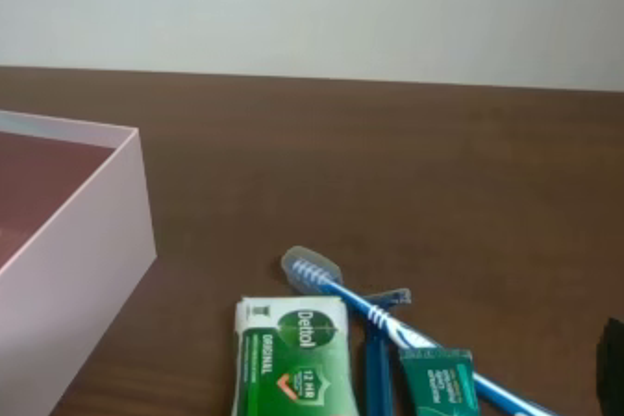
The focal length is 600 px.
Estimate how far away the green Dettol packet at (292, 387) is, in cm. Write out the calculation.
True size ≈ 4.9 cm
Opposite edges: (236, 387), (350, 387)
Size in pixels = 350 - 236 = 114 px
Depth = focal length * true size / size in pixels = 600 * 4.9 / 114 = 25.8 cm
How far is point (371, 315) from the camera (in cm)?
31.2
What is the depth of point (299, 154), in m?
0.49
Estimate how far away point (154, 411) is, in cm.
28.2
